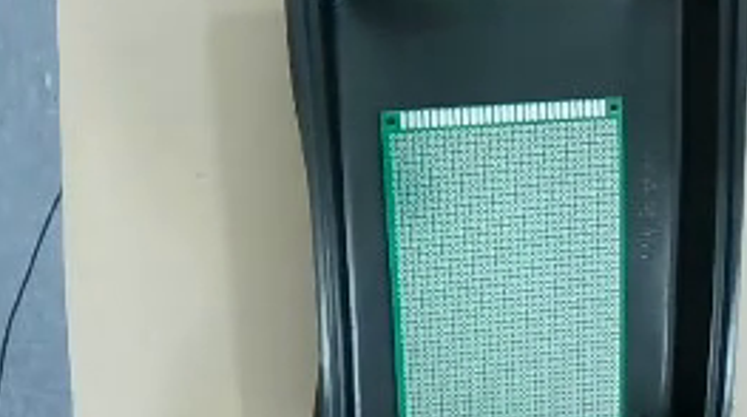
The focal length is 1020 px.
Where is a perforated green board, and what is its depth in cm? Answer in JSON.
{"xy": [504, 191], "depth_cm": 32.4}
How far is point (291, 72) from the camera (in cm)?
28.7
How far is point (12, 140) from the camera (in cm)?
120.2
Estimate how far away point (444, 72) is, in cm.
31.2
